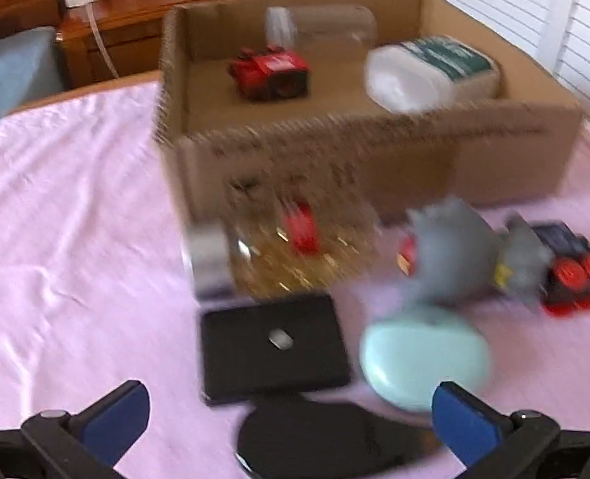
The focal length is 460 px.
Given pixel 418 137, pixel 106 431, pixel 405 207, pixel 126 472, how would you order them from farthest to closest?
1. pixel 405 207
2. pixel 418 137
3. pixel 126 472
4. pixel 106 431

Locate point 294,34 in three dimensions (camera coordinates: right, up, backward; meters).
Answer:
(-0.001, 0.177, -0.371)

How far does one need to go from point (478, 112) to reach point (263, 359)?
164 mm

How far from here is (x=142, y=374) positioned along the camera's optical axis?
0.205 m

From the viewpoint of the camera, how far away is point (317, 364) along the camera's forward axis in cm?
20.0

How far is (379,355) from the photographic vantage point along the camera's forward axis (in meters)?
0.191

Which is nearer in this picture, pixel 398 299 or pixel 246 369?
pixel 246 369

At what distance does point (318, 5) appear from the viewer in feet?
1.262

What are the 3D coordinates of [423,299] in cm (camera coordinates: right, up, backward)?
(6.2, -2.8, -21.5)

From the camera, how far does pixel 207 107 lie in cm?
34.2

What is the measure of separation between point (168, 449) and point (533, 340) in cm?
18.6

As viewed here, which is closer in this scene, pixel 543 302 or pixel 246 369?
pixel 246 369

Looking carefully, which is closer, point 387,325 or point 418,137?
point 387,325

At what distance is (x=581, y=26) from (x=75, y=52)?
879mm

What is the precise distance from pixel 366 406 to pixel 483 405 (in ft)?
0.289

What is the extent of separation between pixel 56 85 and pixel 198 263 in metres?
0.787

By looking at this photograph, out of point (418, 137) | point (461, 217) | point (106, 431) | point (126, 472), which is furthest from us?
point (418, 137)

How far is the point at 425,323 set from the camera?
19.8cm

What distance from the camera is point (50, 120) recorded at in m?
0.376

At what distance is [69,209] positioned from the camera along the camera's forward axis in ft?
0.946

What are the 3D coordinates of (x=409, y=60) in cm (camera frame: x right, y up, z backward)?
(7.9, 12.5, -29.8)

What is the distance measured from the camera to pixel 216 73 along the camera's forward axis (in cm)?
38.6

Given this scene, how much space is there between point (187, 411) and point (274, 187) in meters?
0.115
